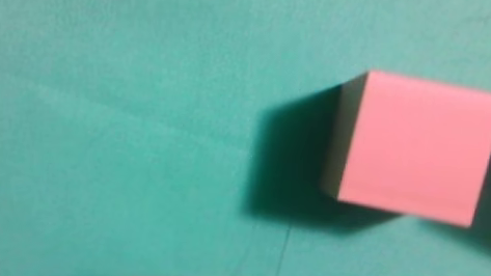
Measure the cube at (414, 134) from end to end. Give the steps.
Actual size ≈ 3.0 cm
Endpoints: (399, 212), (426, 79)
Apparent size = √((426 - 399)² + (212 - 79)²) = 136 px
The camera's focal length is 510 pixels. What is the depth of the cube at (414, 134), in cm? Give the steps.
Distance from the camera = focal length · actual size / apparent size = 510 · 3.0 / 136 = 11.2 cm
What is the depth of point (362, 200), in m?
0.12
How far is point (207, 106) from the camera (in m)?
0.15
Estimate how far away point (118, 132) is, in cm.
15.2
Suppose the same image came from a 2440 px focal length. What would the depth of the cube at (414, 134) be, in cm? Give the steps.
Distance from the camera = focal length · actual size / apparent size = 2440 · 3.0 / 136 = 53.8 cm
